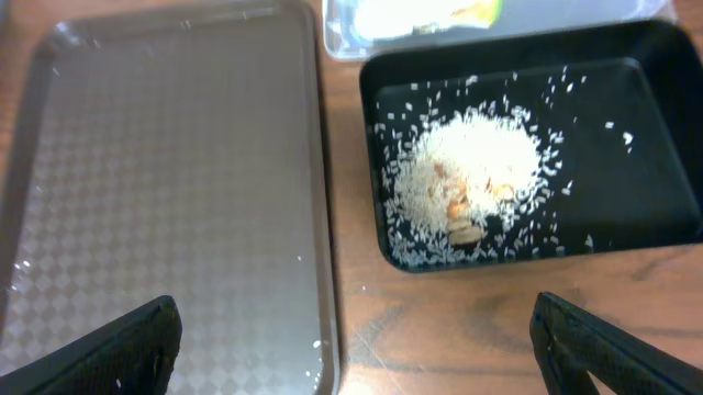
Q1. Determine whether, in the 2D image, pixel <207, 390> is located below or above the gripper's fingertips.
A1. below

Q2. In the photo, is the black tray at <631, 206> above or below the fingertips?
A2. above

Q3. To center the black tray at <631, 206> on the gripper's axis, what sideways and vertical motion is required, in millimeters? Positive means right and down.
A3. [230, 57]

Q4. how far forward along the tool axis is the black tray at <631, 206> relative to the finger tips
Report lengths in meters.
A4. 0.188

